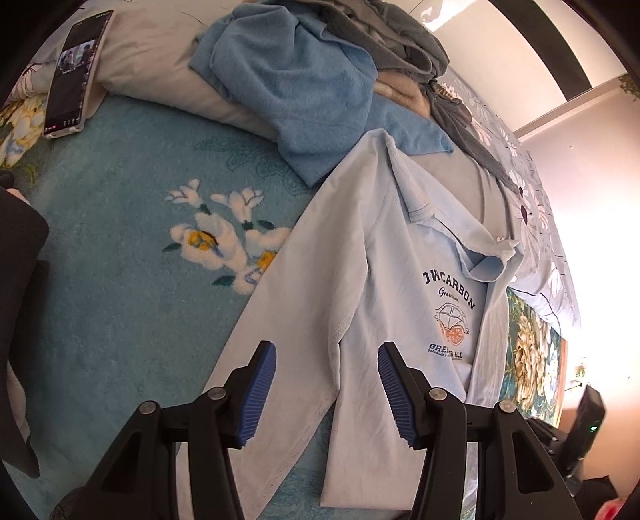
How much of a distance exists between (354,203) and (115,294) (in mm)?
220

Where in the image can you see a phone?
(74, 67)

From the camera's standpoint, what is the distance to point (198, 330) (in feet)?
0.560

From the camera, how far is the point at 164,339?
157 mm

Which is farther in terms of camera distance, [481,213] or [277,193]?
[481,213]

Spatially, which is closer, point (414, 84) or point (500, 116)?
point (414, 84)

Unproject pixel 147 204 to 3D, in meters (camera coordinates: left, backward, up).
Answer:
(0.155, -0.168, 0.068)

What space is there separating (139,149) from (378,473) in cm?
41.0

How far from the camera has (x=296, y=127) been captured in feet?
0.641

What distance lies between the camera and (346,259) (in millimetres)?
201

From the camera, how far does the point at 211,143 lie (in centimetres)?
20.3

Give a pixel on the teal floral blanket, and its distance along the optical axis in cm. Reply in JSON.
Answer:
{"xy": [120, 259], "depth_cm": 15.1}

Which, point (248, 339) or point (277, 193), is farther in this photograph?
point (277, 193)

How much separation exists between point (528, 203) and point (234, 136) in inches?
30.95

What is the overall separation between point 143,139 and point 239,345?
230mm

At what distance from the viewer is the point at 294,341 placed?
7.89 inches

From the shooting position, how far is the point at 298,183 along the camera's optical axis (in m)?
0.234

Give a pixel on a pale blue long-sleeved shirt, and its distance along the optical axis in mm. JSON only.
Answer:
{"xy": [359, 280], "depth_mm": 198}

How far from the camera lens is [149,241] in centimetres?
16.6

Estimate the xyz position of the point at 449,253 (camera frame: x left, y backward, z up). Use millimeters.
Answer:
(-167, -295, 37)
